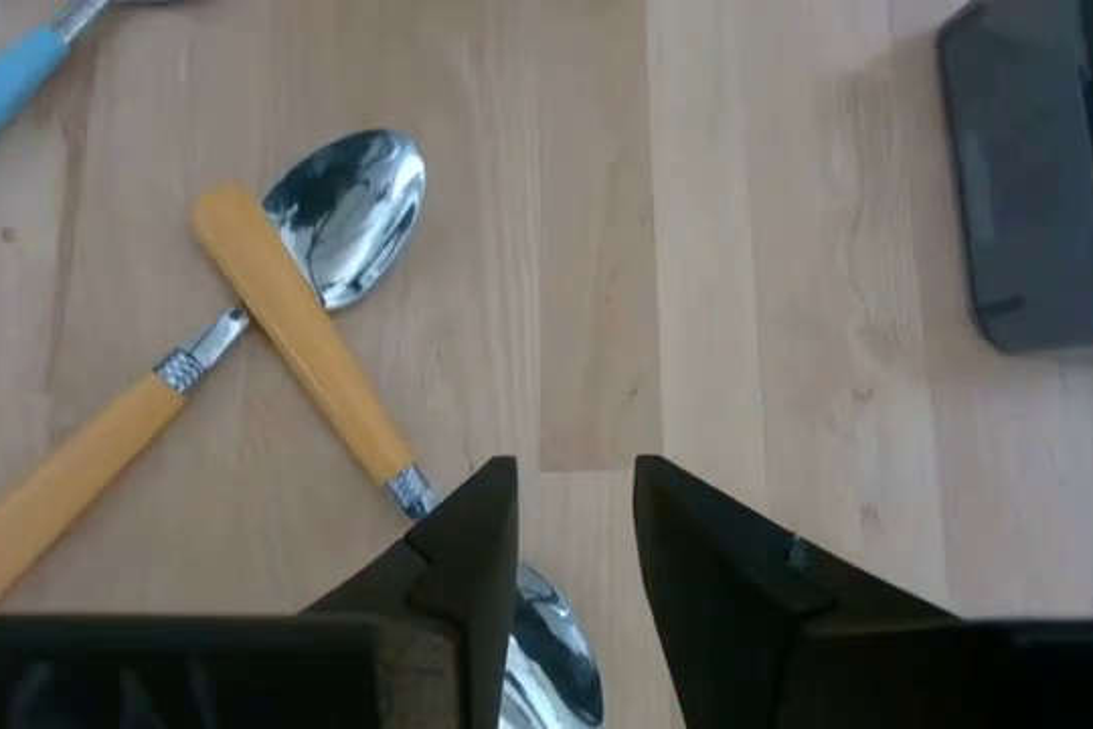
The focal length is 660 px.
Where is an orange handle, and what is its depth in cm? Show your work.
Pixel: (231, 223)
Edge pixels: (210, 193), (397, 473)
Apparent span = √((397 - 210)² + (473 - 193)²) = 337 px
Physical span ≈ 9.5 cm
Depth = focal length · physical span / apparent span = 660 · 9.5 / 337 = 18.6 cm
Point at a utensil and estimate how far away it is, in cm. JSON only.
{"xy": [334, 183], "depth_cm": 18.9}
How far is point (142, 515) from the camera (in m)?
0.174
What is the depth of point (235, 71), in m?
0.201
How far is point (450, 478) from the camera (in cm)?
20.5
